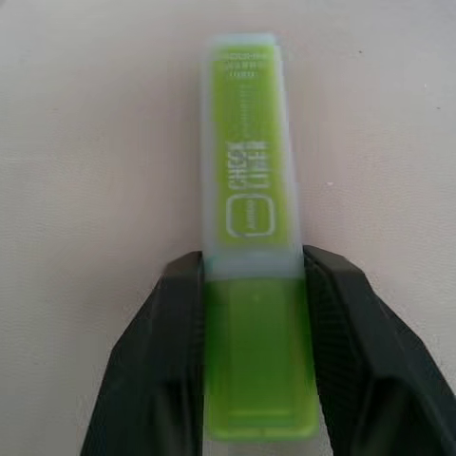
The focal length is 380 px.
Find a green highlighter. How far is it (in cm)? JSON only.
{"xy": [260, 389], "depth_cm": 7.7}
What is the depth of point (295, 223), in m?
0.089
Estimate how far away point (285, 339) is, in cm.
7.9
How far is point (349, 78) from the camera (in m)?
0.123
